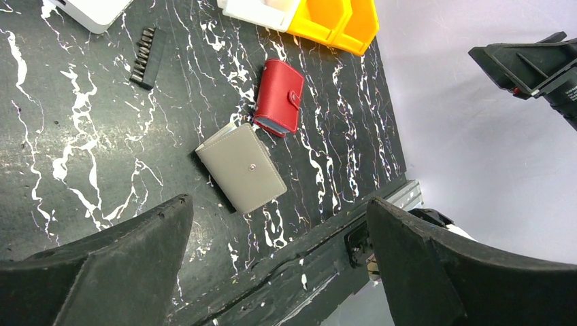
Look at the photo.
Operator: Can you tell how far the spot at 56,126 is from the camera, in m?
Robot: Relative to the camera, the spot at 56,126 sits at a depth of 0.277m.
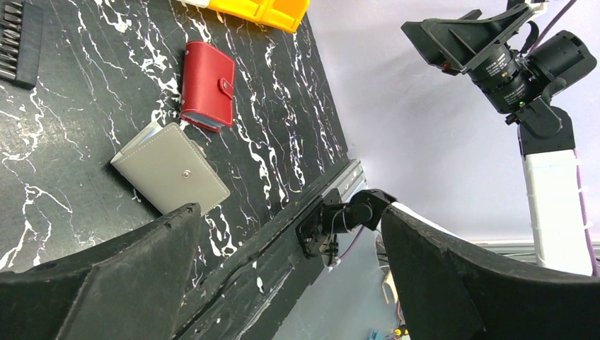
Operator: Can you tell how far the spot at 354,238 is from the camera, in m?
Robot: Relative to the camera, the spot at 354,238 sits at a depth of 0.712m.
